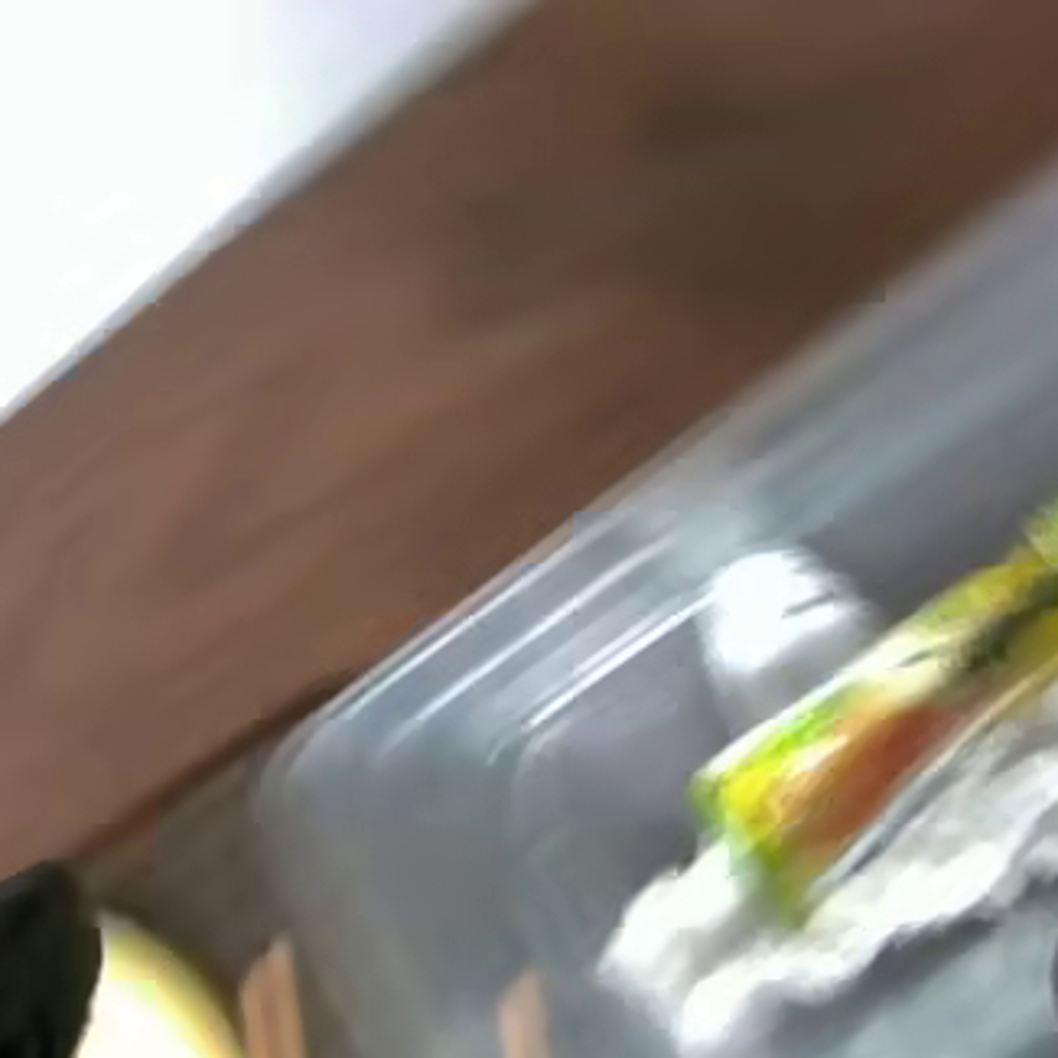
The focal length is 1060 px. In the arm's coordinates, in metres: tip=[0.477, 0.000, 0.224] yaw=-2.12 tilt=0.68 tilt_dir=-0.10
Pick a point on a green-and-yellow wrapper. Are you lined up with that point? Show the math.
Green-and-yellow wrapper: at (828, 769)
Going straight down, the gripper lands at: (816, 826)
Offset right in the image ≈ 0.004 m
Offset up in the image ≈ 0.015 m
Image right, in the arm's axes = (cos(yaw), sin(yaw)) = (cos(-2.12), sin(-2.12)) = (-0.522, -0.853)
Image up, in the arm's axes = (-sin(yaw), cos(yaw)) = (0.853, -0.522)
Move = offset right × image right + offset up × image up = 0.004 × (-0.522, -0.853) + 0.015 × (0.853, -0.522) = (0.011, -0.011) m
Goal = tip + move = (0.477, 0.000) + (0.011, -0.011) = (0.488, -0.011) m
Length of the move = √(0.011² + (-0.011)²) = 0.016 m
Lined up (within 0.02 m)? 0.016 < 0.02, so yes
